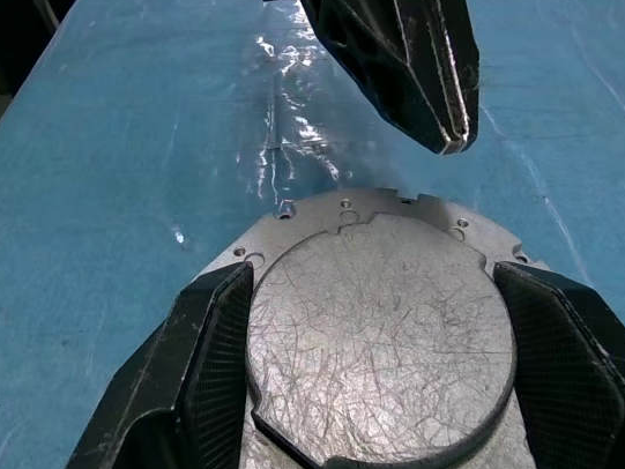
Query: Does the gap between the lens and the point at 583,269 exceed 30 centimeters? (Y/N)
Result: N.
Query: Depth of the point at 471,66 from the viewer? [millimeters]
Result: 90 millimeters.
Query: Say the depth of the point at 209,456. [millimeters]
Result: 67 millimeters.
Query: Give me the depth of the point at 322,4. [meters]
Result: 0.098 meters.
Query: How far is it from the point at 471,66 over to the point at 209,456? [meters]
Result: 0.084 meters.
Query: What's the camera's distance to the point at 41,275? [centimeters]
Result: 15.5 centimeters.
